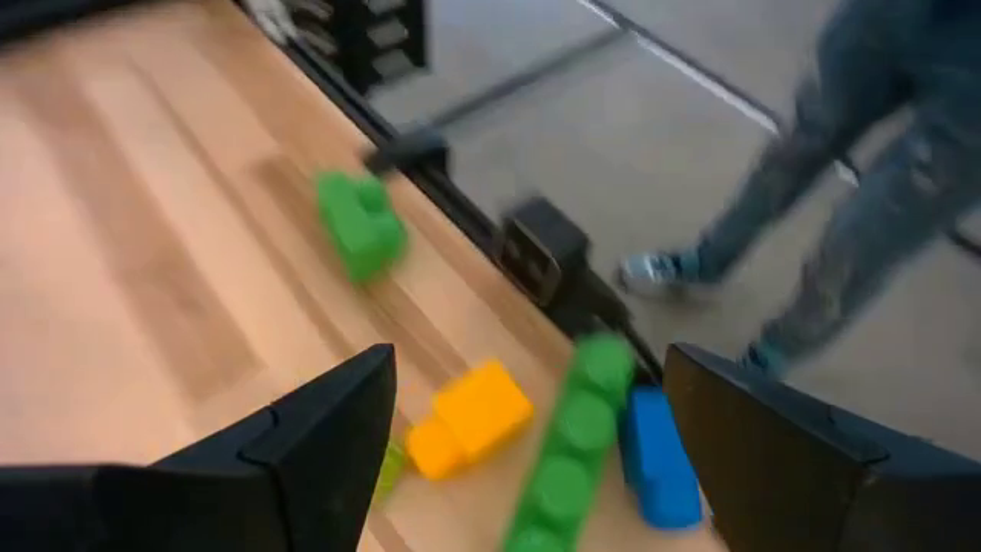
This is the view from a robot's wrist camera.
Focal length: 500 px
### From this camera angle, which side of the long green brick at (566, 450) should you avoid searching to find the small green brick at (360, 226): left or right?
right

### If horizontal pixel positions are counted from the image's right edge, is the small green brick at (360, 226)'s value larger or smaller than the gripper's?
larger

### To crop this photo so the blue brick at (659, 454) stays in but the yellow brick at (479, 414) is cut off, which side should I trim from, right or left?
left

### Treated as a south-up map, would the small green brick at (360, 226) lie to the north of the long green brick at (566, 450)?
no

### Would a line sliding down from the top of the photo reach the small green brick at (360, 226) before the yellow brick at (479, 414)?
yes

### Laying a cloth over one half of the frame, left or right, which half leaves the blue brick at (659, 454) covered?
right

